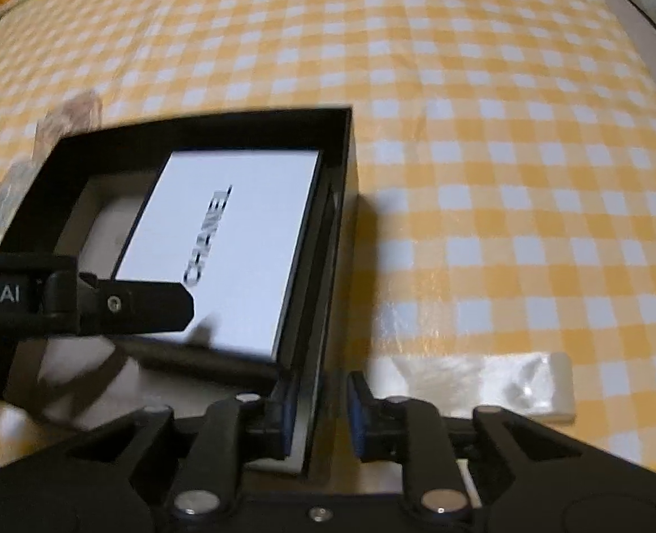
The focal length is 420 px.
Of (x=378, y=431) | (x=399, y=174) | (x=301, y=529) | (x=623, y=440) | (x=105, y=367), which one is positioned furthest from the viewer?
(x=399, y=174)

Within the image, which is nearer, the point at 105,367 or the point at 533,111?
the point at 105,367

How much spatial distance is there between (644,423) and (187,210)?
265mm

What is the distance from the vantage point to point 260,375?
0.159 meters

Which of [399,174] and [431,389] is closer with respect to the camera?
[431,389]

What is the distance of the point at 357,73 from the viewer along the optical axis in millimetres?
311

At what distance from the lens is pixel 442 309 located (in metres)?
0.216

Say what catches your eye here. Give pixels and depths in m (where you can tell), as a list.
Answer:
- black box (332,201)
- white bar (485,385): 0.185 m

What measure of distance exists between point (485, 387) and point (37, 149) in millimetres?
420

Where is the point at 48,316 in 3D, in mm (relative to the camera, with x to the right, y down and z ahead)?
(-78, 13, 99)

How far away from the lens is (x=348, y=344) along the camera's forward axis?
0.212 meters

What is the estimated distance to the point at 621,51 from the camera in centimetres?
30.9

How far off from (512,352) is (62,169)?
29.8 cm

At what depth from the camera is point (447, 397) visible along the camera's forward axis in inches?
7.40

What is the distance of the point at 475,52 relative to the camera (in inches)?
12.26

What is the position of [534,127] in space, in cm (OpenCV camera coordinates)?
(15.0, -10.2, 26.9)

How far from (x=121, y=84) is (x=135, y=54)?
1.79 inches

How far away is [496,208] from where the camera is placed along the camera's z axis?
0.242 m
